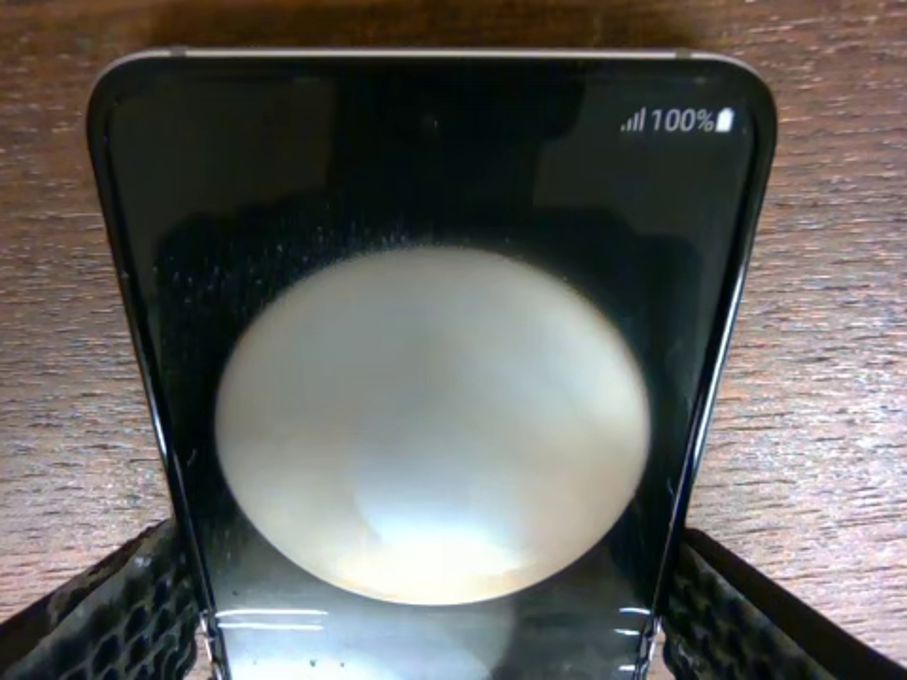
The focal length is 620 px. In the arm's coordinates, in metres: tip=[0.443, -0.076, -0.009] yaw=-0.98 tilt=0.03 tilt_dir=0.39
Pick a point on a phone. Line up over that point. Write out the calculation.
Phone: at (433, 284)
Where the gripper would land: (436, 557)
Gap right in the image ~ -0.002 m
Gap up in the image ~ 0.048 m
Image right, in the arm's axes = (cos(yaw), sin(yaw)) = (cos(-0.98), sin(-0.98)) = (0.557, -0.830)
Image up, in the arm's axes = (-sin(yaw), cos(yaw)) = (0.830, 0.557)
Move = gap right * image right + gap up * image up = -0.002 * (0.557, -0.830) + 0.048 * (0.830, 0.557) = (0.039, 0.028) m
New position = tip + move = (0.443, -0.076) + (0.039, 0.028) = (0.482, -0.048) m
Length of the move = sqrt(0.039**2 + 0.028**2) = 0.048 m
Already lined up (within 0.02 m)? 0.048 >= 0.02, so no
